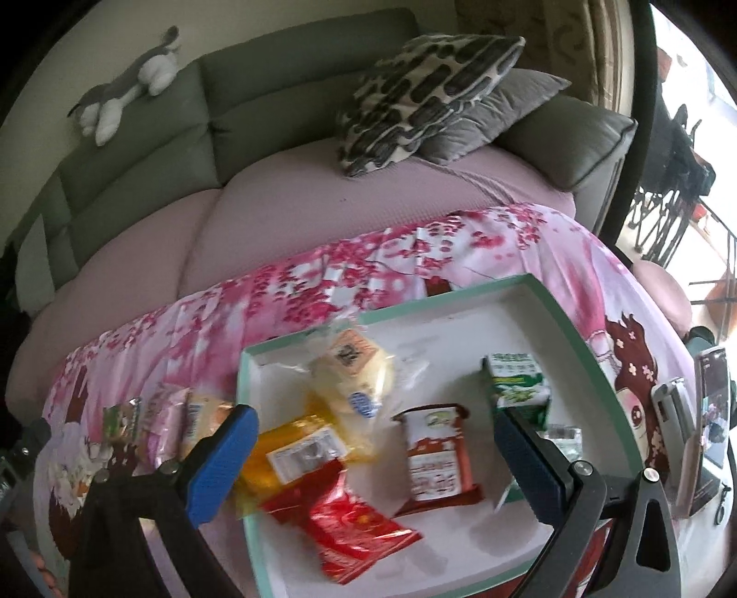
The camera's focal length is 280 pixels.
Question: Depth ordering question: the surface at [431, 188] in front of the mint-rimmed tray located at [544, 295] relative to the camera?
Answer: No

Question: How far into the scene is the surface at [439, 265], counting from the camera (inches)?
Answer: Estimated at 12.5 inches.

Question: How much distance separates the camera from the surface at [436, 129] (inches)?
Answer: Somewhere near 16.2 inches.

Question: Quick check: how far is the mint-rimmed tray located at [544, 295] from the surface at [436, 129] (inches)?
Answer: Around 14.5 inches.

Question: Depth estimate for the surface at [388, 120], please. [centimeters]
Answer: Close to 40.5 centimeters.

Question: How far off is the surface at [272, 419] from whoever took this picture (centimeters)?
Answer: Maybe 22.9 centimeters.

